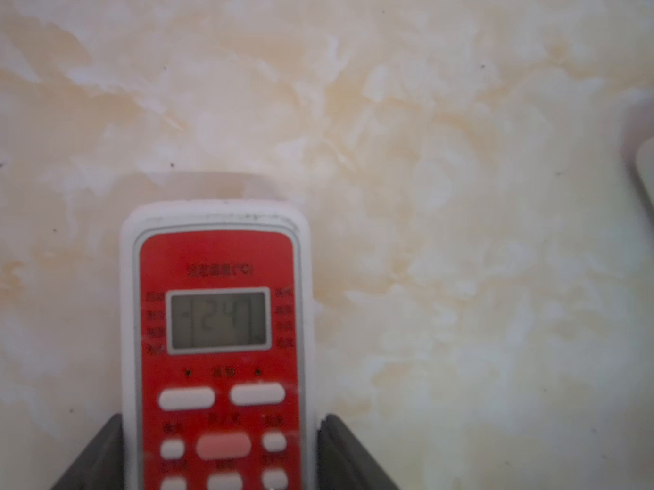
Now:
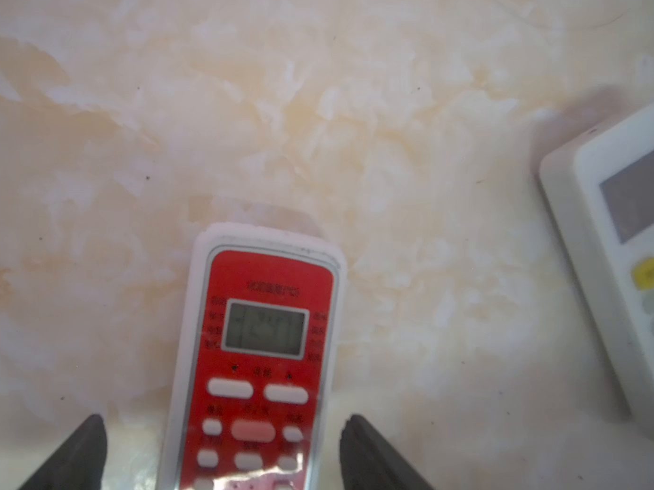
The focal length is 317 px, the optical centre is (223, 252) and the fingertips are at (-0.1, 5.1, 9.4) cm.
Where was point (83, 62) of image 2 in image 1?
[106, 42]
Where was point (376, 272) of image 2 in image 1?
[434, 277]
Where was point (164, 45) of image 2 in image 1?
[193, 22]
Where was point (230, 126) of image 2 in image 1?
[265, 108]
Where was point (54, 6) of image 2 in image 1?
out of view
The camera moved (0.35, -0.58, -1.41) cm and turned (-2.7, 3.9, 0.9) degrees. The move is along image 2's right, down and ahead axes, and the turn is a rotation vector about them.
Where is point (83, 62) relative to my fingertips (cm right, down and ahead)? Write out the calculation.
Same point in image 1: (106, 42)
Lens distortion: small
Corrected for the turn = (106, 42) rotated by (2.7, -3.9, -0.9) degrees = (73, 15)
Shift in y = 15 − 62 = -47 px
Pixels from centre = 15 − 252 = -237 px
Depth = (focal length × move down − pixels from centre × move ahead) / shift = (317 × (-0.58) − (-237) × (-1.41)) / (-47) = (-183.86 − 334.17) / (-47) = -518.03 / (-47) = 11.0 cm
Right of the camera ≈ -4.8 cm
Down from the camera ≈ -6.2 cm
From the fingertips = (right, down, depth) − fingertips = (-4.8, -6.2, 11.0) − (-0.1, 5.1, 9.4) = (-4.7, -11.3, 1.6) cm
Between the fingers? no
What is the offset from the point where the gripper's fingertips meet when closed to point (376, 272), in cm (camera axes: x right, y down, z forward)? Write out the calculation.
Same point in image 1: (434, 277)
Lens distortion: small
Corrected for the turn = (434, 277) rotated by (2.7, -3.9, -0.9) degrees = (404, 258)
Shift in x = 404 − 376 = 28 px
Pixels from centre = 404 − 223 = 181 px
Depth = (focal length × move right − pixels from centre × move ahead) / shift = (317 × 0.35 − 181 × (-1.41)) / 28 = (110.95 − (-255.21)) / 28 = 366.16 / 28 = 13.1 cm
Right of the camera = (x − centre x) × depth / focal length = (376 − 223) × 13.1 / 317 = 6.3 cm
Down from the camera = (y − centre y) × depth / focal length = (272 − 252) × 13.1 / 317 = 0.8 cm
From the fingertips = (right, down, depth) − fingertips = (6.3, 0.8, 13.1) − (-0.1, 5.1, 9.4) = (6.4, -4.3, 3.7) cm
Between the fingers? no
